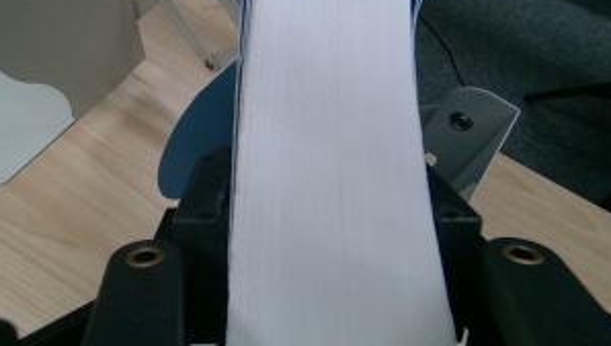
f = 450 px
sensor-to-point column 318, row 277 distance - 7.1 cm
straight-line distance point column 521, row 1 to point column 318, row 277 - 157.4 cm
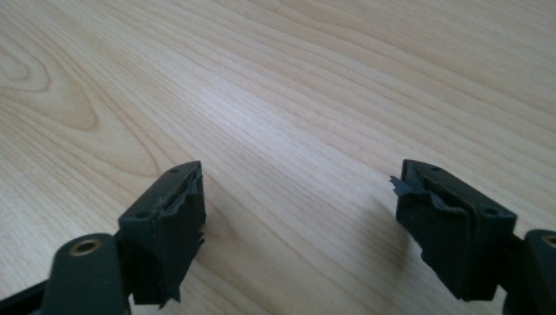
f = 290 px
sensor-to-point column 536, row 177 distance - 11.9 cm
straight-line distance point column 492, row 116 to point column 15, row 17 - 25.7 cm
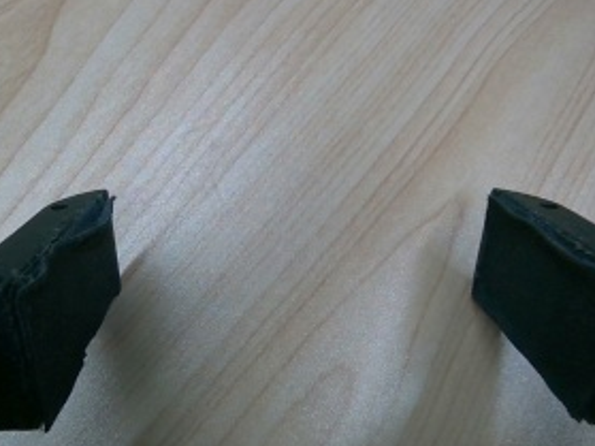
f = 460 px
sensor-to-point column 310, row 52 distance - 13.0 cm
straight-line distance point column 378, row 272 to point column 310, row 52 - 6.6 cm
